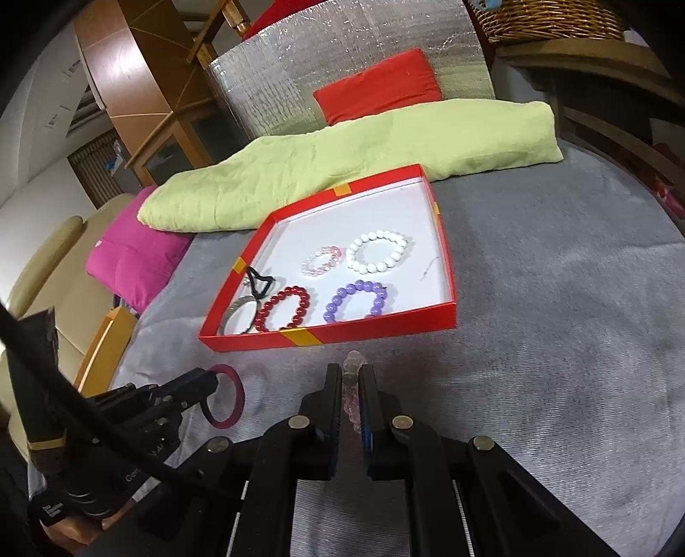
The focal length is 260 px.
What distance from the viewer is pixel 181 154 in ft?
2.556

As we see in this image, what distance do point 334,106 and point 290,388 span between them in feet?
2.990

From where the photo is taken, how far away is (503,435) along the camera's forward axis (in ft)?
0.402

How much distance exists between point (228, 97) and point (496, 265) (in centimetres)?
114.6

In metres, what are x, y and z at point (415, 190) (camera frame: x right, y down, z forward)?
(0.096, -0.159, 0.341)

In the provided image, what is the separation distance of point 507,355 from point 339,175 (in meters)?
0.363

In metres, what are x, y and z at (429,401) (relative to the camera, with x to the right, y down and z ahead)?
(0.054, 0.065, 0.158)

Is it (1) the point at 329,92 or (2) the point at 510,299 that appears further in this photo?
(1) the point at 329,92

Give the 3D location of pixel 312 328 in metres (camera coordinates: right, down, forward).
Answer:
(-0.028, 0.021, 0.206)

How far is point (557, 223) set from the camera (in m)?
0.213

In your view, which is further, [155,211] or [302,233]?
[155,211]

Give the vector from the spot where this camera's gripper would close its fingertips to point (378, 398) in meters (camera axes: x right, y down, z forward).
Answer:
(0.010, -0.001, -0.038)

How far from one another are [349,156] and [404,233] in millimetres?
204

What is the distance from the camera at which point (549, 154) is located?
0.903ft

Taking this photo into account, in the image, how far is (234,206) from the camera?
1.447 ft

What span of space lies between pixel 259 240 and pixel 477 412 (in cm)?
37.8

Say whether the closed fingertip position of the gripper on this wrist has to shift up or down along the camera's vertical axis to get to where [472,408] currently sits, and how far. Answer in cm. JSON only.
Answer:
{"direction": "down", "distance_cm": 3.0}

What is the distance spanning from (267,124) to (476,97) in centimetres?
80.5

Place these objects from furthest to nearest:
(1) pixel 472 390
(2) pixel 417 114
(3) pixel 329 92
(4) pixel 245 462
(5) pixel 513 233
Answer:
(3) pixel 329 92
(2) pixel 417 114
(5) pixel 513 233
(1) pixel 472 390
(4) pixel 245 462

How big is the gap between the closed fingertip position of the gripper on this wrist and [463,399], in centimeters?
8.1

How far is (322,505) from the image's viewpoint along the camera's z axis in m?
0.134

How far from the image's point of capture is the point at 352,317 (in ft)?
0.757

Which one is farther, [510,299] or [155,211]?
[155,211]

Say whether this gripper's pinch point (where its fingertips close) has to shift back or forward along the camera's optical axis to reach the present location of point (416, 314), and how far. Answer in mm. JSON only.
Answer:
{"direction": "forward", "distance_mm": 50}

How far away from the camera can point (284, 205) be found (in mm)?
428

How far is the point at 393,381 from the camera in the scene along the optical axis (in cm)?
17.9

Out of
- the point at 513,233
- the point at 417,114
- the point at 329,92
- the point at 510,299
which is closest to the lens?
the point at 510,299
